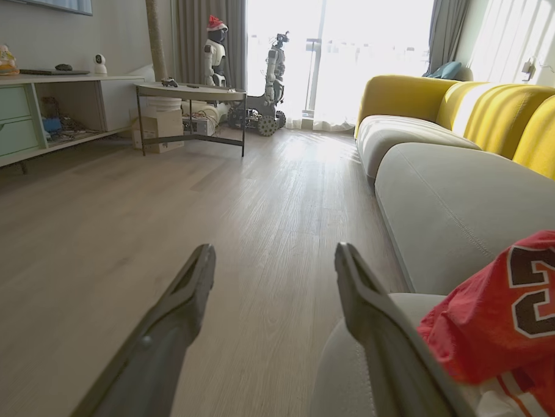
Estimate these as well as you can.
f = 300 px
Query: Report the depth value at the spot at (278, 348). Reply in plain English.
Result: In camera coordinates, the spot at (278, 348) has a depth of 77.0 centimeters.
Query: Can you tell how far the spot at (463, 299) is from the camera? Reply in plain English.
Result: The distance between the lens and the spot at (463, 299) is 31.5 centimeters.
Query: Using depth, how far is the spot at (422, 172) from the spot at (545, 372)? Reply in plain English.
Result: The estimated distance from the spot at (545, 372) to the spot at (422, 172) is 90.7 centimeters.
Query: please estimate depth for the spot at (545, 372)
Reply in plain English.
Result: From where the picture was taken, the spot at (545, 372) is about 24.2 centimeters away.
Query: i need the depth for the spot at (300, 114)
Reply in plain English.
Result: From the viewpoint of this photo, the spot at (300, 114) is 376.8 centimeters away.
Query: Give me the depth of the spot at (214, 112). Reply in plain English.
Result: The camera sees the spot at (214, 112) at a depth of 310.9 centimeters.
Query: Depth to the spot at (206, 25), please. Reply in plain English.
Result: The spot at (206, 25) has a depth from the camera of 334.6 centimeters.
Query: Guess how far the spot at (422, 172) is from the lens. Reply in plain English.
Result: From the look of it, the spot at (422, 172) is 106.3 centimeters from the camera.
